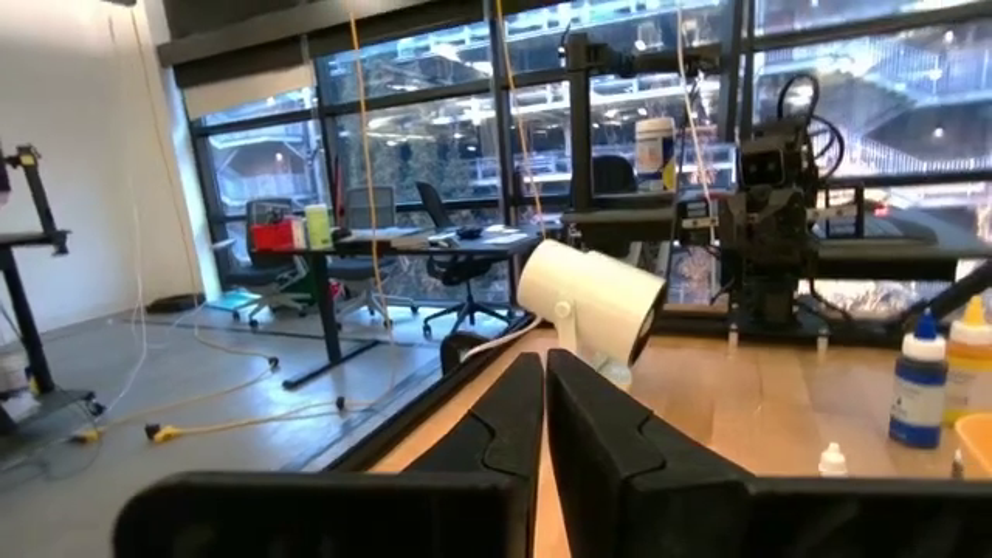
The large white cylinder @ (611, 292), left of the hand or right of it?
right
Robot self-check: advance 30 cm in gripper direction; still short of the large white cylinder @ (611, 292)? Return a boolean.
true
